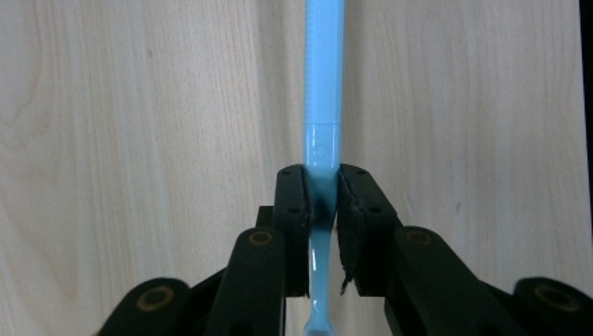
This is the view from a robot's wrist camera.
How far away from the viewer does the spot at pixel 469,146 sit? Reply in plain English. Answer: Around 136 millimeters.
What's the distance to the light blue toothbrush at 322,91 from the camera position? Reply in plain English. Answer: The light blue toothbrush at 322,91 sits about 85 millimeters away.
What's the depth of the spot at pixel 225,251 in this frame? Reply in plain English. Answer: I'd say 141 millimeters.
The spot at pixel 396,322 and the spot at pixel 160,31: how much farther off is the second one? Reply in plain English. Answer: Around 72 millimeters, I think.
